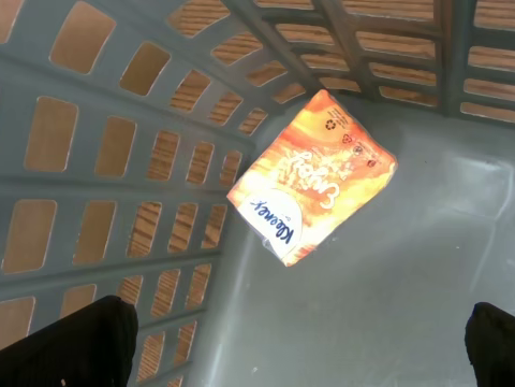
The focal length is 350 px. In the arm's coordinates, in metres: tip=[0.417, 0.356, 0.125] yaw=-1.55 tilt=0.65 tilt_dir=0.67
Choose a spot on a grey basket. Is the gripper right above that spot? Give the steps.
Grey basket: pixel (99, 160)
Spot straight below the gripper: (374, 265)
Gap right in the picture ≈ -0.079 m
Gap up in the picture ≈ 0.047 m
Picture right, in the arm's axes = (cos(yaw), sin(yaw)) = (cos(-1.55), sin(-1.55)) = (0.021, -1.000)
Picture up, in the arm's axes = (-sin(yaw), cos(yaw)) = (1.000, 0.021)
Move = gap right * picture right + gap up * picture up = -0.079 * (0.021, -1.000) + 0.047 * (1.000, 0.021) = (0.045, 0.080) m
Goal = tip + move = (0.417, 0.356) + (0.045, 0.080) = (0.462, 0.436) m
Length of the move = sqrt(0.045^2 + 0.080^2) = 0.092 m
Lined up (within 0.02 m)? 0.092 >= 0.02, so no
